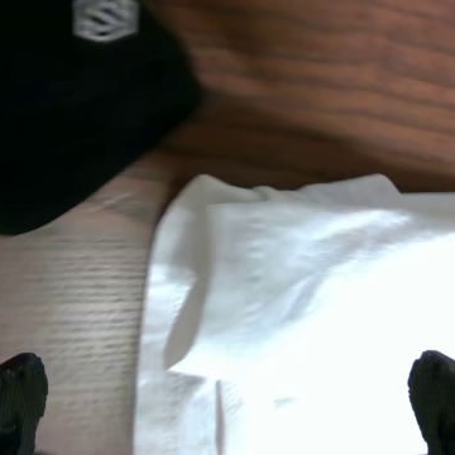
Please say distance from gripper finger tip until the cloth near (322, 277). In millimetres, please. The fingertips are 80 millimetres from the cloth near (322, 277).
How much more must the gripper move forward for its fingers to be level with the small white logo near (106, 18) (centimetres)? 7.4 centimetres ahead.
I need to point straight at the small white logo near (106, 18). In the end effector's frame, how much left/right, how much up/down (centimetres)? To center the small white logo near (106, 18) on the tool axis, the gripper moves 3.8 centimetres to the left and 7.5 centimetres up.
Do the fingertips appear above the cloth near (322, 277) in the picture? No.
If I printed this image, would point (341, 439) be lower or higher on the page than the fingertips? Point (341, 439) is lower in the image.
